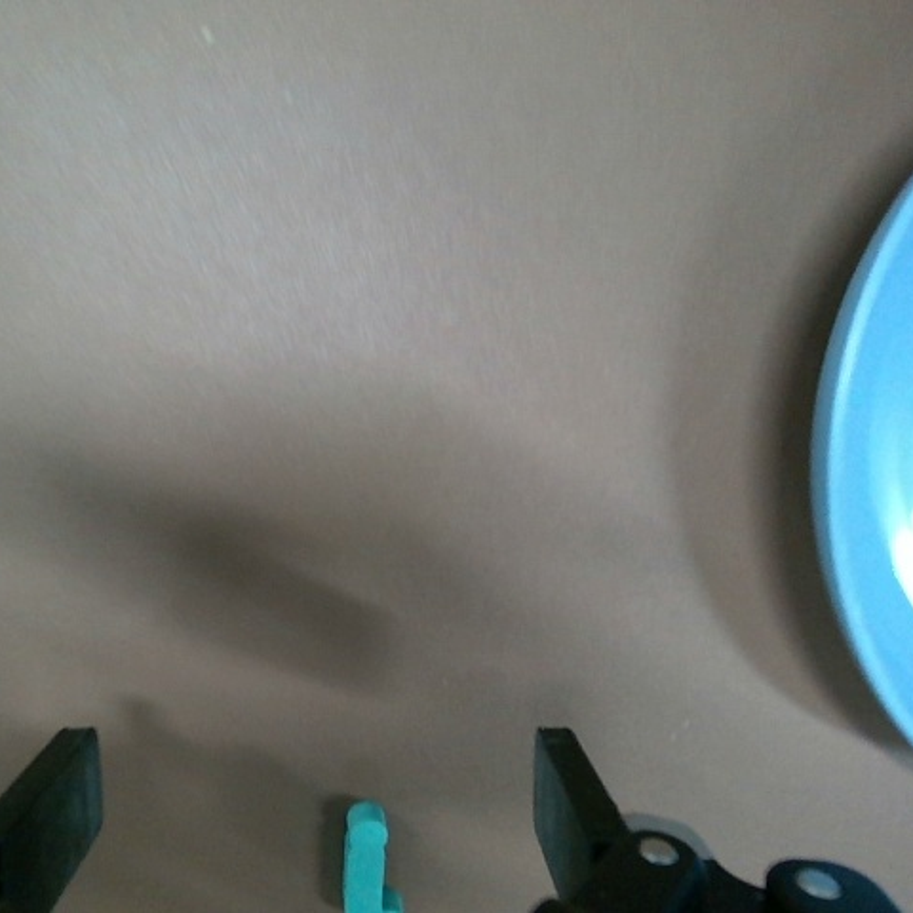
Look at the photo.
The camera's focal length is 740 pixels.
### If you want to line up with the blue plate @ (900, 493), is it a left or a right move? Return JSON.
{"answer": "right"}

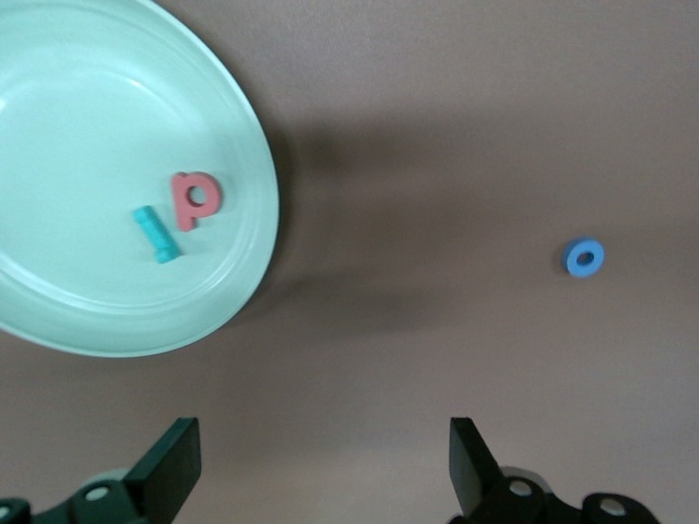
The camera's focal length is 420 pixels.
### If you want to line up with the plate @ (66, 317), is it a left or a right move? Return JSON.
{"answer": "left"}

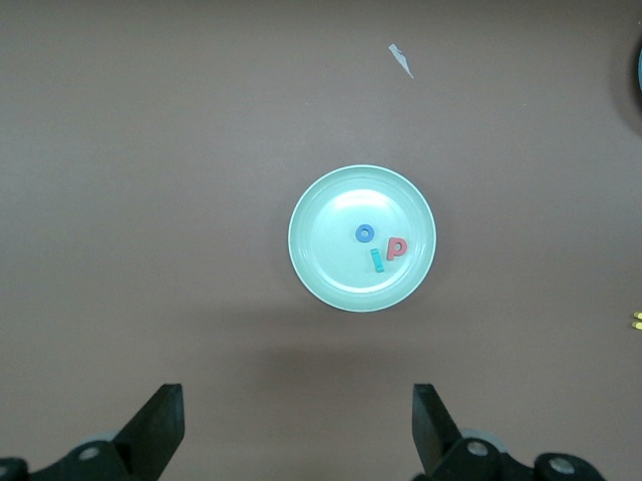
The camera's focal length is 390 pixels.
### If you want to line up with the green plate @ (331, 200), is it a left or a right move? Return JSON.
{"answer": "right"}

